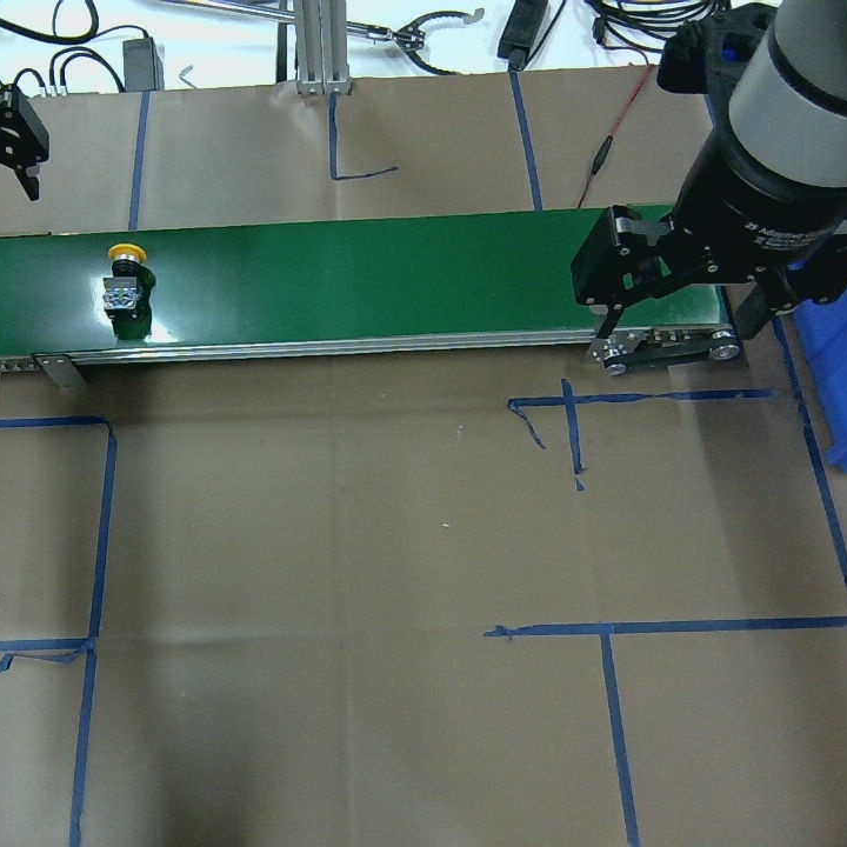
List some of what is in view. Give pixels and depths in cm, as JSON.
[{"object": "red black power wire", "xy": [601, 155], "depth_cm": 100.3}, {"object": "aluminium frame post", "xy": [321, 28], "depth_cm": 97.8}]
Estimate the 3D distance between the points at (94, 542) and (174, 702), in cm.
18.1
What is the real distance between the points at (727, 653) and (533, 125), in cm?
65.7
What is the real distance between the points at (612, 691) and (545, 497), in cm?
19.2
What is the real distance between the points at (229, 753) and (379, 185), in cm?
66.2
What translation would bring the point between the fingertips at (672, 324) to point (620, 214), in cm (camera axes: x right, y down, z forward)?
-6.6, -4.8, -8.9
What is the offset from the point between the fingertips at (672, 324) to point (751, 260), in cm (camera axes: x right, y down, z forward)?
-1.5, -1.6, -12.5
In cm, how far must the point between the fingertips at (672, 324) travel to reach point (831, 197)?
16.3
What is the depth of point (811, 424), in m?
0.848
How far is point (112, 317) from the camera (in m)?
0.865
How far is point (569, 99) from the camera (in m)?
1.044
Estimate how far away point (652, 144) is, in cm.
100.7
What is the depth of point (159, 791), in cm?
74.0
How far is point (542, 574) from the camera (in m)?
0.799
